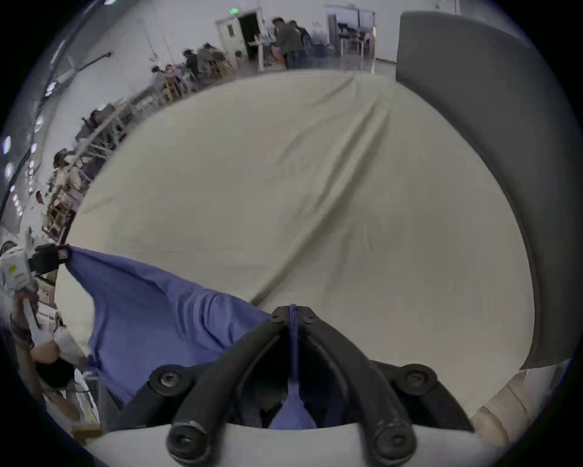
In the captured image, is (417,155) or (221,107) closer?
(417,155)

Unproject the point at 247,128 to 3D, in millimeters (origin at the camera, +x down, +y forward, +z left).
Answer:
(-283, 401, 117)

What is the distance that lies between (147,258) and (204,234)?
0.148 m

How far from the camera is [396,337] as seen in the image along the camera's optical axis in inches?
6.50

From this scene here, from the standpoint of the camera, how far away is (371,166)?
0.288 metres

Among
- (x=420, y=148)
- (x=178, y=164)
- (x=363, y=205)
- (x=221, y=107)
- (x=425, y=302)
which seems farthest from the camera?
(x=221, y=107)

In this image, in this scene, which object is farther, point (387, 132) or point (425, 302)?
point (387, 132)

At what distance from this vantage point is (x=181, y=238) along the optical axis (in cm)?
26.8

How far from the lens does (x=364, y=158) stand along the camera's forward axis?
29.9cm

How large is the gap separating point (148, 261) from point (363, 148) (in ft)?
1.600

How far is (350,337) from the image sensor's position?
0.576ft

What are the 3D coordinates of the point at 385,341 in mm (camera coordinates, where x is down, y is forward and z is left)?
(133, 166, -116)

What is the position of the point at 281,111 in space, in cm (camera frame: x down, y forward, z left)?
(-35.9, 42.8, 2.8)

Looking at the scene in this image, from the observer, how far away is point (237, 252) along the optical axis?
0.243 meters

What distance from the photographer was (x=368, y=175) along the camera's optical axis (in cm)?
27.9

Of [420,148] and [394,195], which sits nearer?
[394,195]

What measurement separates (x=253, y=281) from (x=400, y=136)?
46.0 cm

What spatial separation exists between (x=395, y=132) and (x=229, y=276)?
0.486 meters

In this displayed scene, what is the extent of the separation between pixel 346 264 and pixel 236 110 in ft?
1.975

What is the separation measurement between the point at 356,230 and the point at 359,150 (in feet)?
0.609

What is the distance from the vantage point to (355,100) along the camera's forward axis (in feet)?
1.439

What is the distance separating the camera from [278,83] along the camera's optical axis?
1.967ft

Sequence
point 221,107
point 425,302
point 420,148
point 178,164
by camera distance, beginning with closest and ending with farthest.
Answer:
point 425,302, point 420,148, point 178,164, point 221,107
